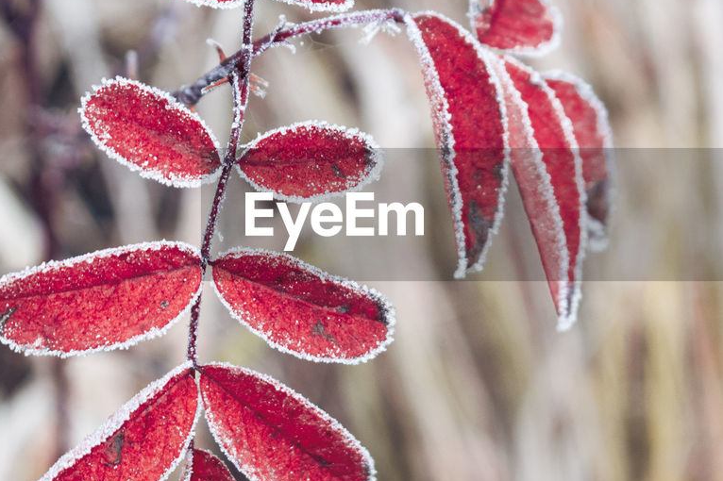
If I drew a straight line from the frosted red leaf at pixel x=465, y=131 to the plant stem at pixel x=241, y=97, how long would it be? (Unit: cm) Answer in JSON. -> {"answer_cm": 2.4}
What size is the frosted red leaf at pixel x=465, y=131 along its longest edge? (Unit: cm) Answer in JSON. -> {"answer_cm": 2.3}
